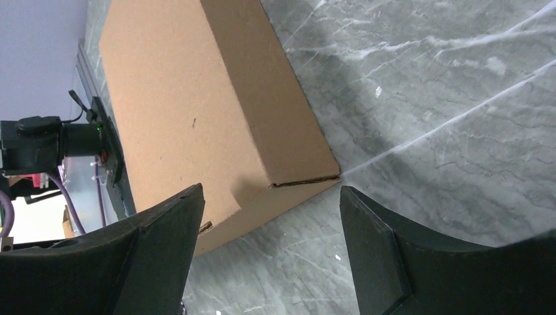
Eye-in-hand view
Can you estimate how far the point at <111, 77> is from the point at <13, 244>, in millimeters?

Around 175 mm.

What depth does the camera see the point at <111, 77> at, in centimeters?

29.6 cm.

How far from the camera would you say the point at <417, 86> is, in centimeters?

It's roughly 14.6 cm from the lens.

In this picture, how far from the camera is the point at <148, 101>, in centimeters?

The point at <148, 101> sits about 23.3 cm away.

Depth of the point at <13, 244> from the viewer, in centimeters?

23.9 cm, roughly.

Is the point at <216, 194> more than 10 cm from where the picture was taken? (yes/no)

Yes.

